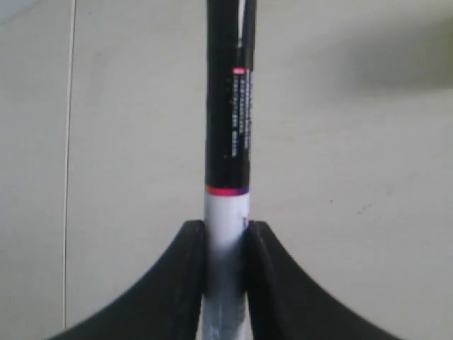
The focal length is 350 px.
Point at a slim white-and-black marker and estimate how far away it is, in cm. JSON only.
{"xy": [230, 17], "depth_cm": 9.6}
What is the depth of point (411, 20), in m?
0.291
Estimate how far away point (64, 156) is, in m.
0.465
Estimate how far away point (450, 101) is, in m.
0.267
